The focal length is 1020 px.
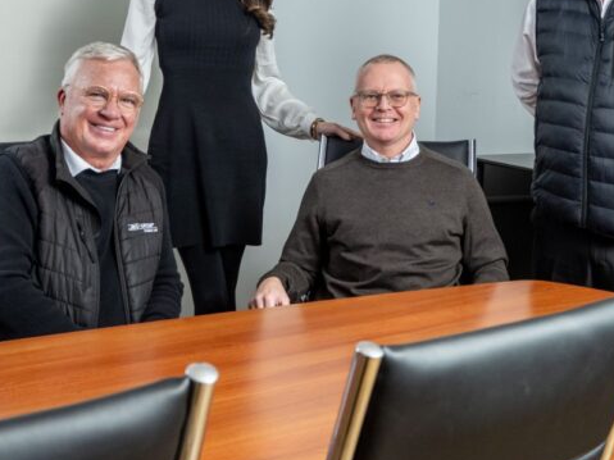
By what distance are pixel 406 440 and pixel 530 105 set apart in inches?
95.2

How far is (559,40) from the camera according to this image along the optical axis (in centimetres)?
277

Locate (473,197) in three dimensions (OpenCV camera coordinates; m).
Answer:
(0.42, -0.08, 2.55)

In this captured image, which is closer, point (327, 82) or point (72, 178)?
point (72, 178)

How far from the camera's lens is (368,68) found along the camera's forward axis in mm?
2586

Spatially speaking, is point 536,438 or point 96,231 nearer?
point 536,438

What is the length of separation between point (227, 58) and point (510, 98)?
1565 mm

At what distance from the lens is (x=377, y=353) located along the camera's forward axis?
0.78m

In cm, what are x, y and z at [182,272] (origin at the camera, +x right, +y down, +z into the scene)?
(-51, 17, 423)

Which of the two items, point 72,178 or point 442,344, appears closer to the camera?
point 442,344

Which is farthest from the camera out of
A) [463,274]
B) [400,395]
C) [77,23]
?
[77,23]

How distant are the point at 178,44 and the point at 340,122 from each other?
1549 millimetres

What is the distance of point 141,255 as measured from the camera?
2183mm

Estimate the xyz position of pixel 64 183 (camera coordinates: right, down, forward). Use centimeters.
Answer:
(-48, -9, 207)

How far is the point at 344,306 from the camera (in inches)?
79.8

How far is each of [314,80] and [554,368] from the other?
3606 mm

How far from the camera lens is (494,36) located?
14.3 feet

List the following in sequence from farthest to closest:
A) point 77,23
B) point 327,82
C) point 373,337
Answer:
point 327,82, point 77,23, point 373,337

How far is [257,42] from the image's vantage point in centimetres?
323

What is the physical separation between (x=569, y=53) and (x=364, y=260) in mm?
837

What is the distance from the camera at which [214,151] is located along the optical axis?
309 cm

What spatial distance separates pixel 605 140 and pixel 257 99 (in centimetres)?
120

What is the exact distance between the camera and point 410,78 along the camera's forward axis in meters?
2.59
